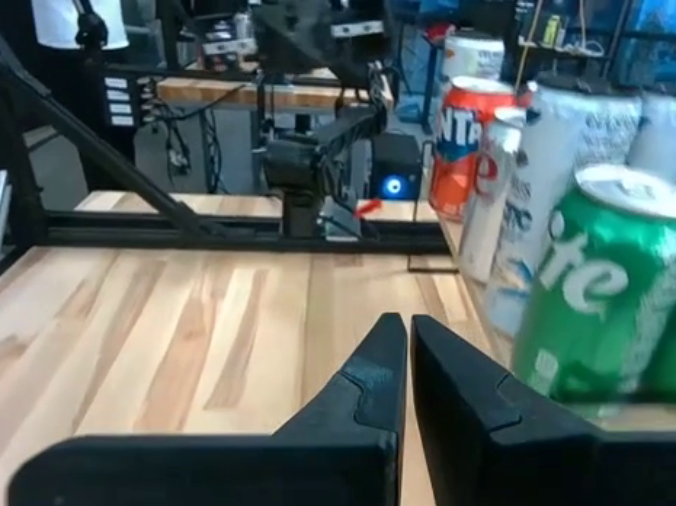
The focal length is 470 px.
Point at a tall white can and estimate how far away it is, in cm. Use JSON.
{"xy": [499, 150], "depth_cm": 30.9}
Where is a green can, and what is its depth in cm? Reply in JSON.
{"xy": [622, 256], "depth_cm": 19.4}
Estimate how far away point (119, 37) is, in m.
1.70
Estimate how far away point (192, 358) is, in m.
0.47
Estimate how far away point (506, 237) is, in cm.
28.4
